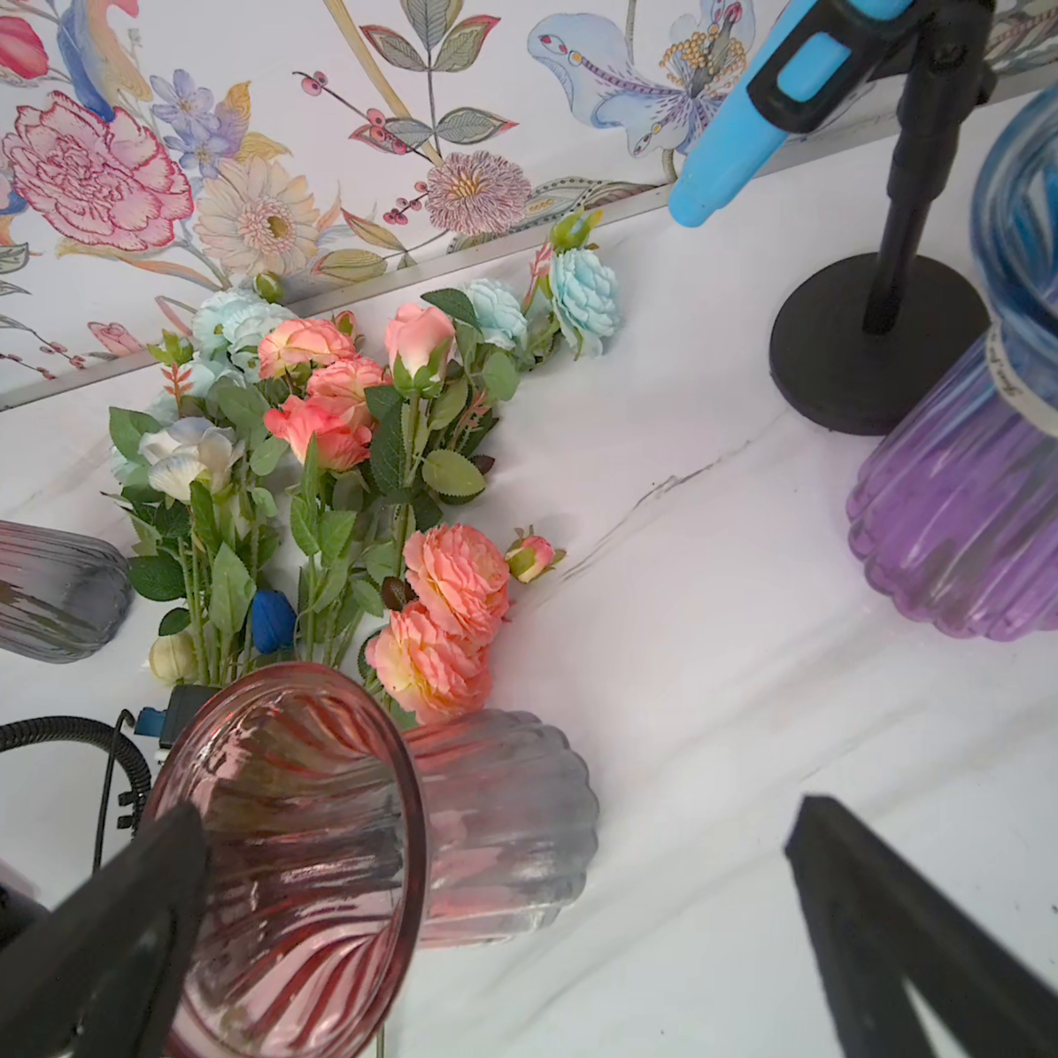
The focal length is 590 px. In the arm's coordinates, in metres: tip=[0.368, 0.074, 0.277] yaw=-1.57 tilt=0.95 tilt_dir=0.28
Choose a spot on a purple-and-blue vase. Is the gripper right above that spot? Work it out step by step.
Purple-and-blue vase: pixel (1001, 533)
Spot straight below the gripper: (676, 819)
Gap right in the picture ≈ 0.145 m
Gap up in the picture ≈ 0.098 m
Picture right, in the arm's axes = (cos(yaw), sin(yaw)) = (cos(-1.57), sin(-1.57)) = (0.001, -1.000)
Picture up, in the arm's axes = (-sin(yaw), cos(yaw)) = (1.000, 0.001)
Move = gap right × picture right + gap up × picture up = 0.145 × (0.001, -1.000) + 0.098 × (1.000, 0.001) = (0.098, -0.145) m
New position = tip + move = (0.368, 0.074) + (0.098, -0.145) = (0.466, -0.071) m
Length of the move = √(0.098² + (-0.145)²) = 0.175 m
Lined up (within 0.02 m)? 0.175 ≥ 0.02, so no
